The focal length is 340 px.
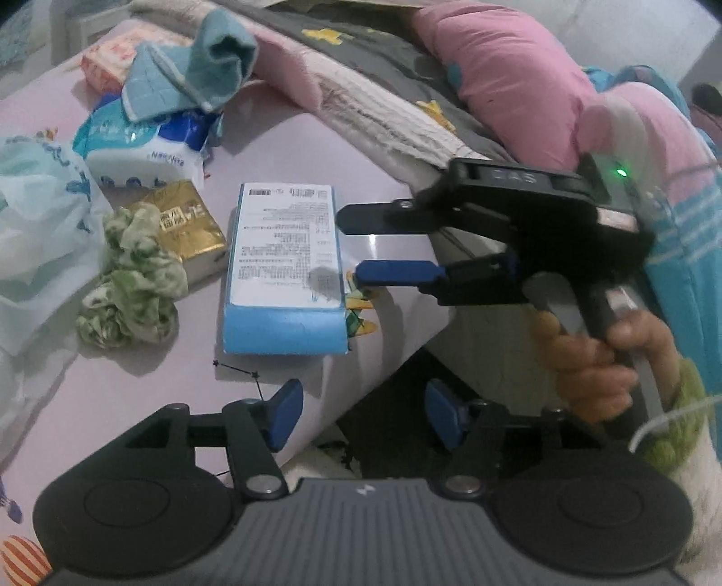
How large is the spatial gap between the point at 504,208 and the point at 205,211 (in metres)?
0.165

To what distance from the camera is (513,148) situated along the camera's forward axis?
1.203ft

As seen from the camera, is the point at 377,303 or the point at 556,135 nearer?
the point at 377,303

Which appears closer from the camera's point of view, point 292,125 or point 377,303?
point 377,303

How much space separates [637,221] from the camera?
130 mm

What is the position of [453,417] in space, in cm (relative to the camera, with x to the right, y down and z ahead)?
(2.7, 3.4, 9.7)

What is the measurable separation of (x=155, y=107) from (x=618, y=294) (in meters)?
0.336

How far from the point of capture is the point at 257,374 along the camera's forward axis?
0.183m

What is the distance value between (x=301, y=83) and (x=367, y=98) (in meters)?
0.079

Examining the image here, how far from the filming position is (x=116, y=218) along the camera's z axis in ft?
0.459

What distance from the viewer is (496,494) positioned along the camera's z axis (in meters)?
0.056

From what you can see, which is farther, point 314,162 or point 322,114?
point 322,114

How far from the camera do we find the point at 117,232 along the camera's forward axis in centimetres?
14.0

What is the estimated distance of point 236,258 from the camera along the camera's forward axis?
0.179m

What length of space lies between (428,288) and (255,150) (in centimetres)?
19.3

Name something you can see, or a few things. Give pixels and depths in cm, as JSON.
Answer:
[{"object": "box", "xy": [284, 262], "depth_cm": 18.6}, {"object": "pink bed", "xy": [397, 149], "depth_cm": 30.6}]

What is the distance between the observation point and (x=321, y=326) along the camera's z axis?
0.178m

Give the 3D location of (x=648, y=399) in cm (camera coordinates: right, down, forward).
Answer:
(14.8, 4.8, 12.5)
